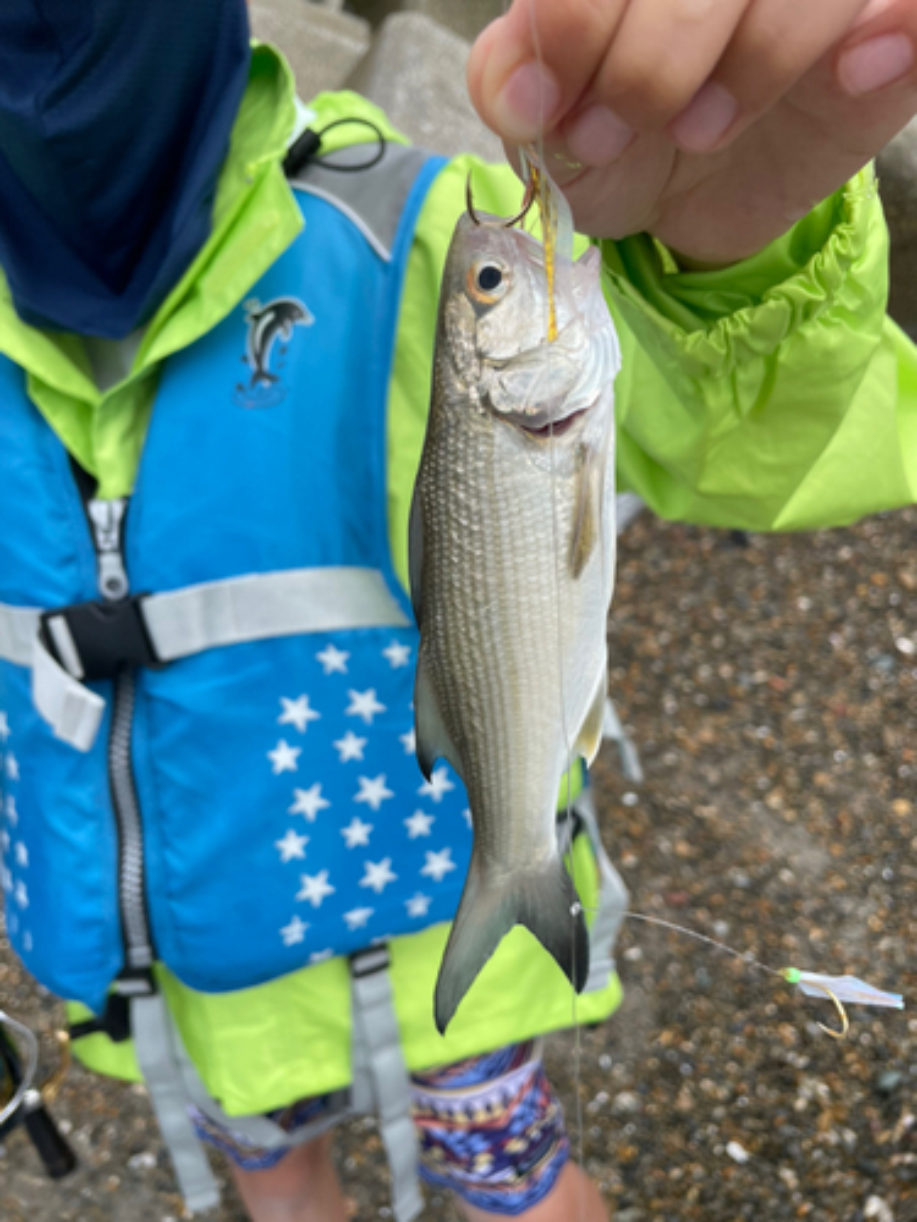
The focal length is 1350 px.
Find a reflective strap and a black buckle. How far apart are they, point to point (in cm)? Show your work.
Reflective strap: at (270, 609), depth ≈ 72.7 cm
Black buckle: at (99, 639), depth ≈ 72.4 cm
Difference in the image plane ≈ 9.2 cm
Depth difference = 72.7 - 72.4 = 0.3 cm
Total distance = √(difference in the image plane² + depth difference²) = √(9.2² + 0.3²) = 9.2 cm
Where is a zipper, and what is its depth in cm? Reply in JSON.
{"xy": [121, 741], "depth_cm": 74.9}
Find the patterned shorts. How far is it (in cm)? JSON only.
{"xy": [460, 1130], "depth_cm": 82.4}
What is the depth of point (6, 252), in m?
0.702
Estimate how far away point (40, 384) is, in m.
0.732
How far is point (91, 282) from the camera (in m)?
0.722
